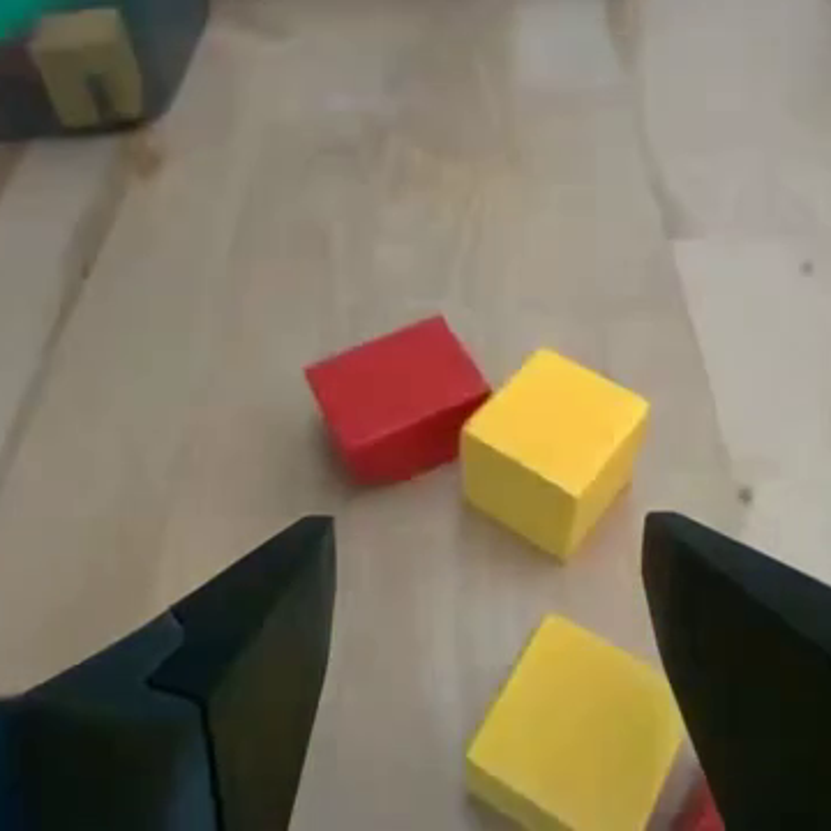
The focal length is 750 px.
Which one is less far from the gripper tips: the red cube seen at (395, 398) or the yellow cube seen at (550, 451)?
Answer: It's the yellow cube that's closer.
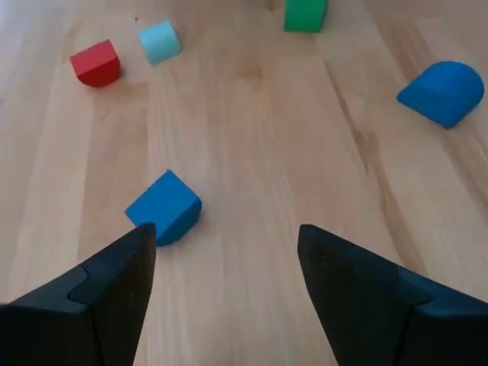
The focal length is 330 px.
Which one is less far from the gripper tips: the blue cube or the pale blue block?
Answer: It's the blue cube that's closer.
